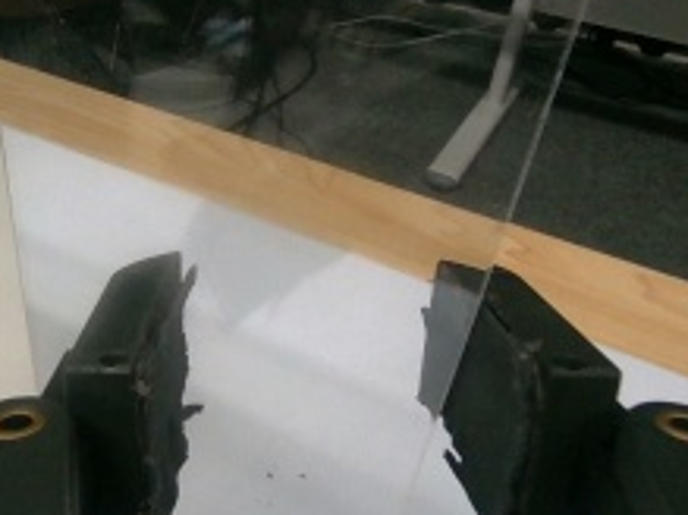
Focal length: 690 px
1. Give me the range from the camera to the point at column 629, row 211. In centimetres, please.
152.2 cm.
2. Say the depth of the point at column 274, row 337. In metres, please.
0.091 m.
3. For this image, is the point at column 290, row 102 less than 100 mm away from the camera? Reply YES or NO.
YES.
